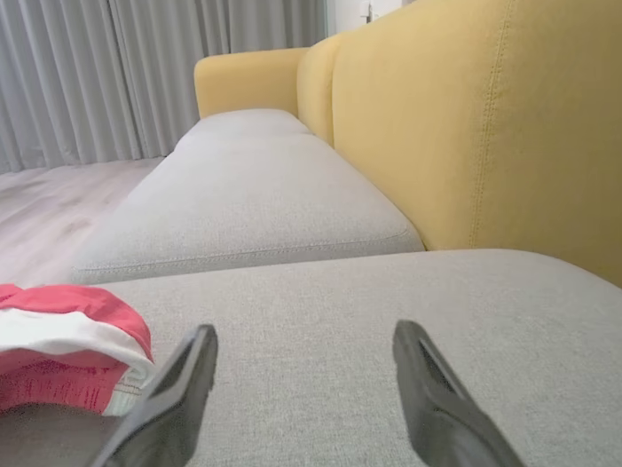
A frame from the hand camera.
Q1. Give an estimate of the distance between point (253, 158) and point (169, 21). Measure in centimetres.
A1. Estimated: 289.4 centimetres.

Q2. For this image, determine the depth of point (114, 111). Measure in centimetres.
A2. About 362.9 centimetres from the camera.

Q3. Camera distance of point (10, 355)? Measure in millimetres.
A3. It's roughly 200 millimetres from the lens.

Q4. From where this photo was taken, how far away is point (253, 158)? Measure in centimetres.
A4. I'd say 113.2 centimetres.

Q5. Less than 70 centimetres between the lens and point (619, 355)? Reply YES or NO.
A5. YES.

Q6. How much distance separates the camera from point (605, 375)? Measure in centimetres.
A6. It's about 27.5 centimetres away.

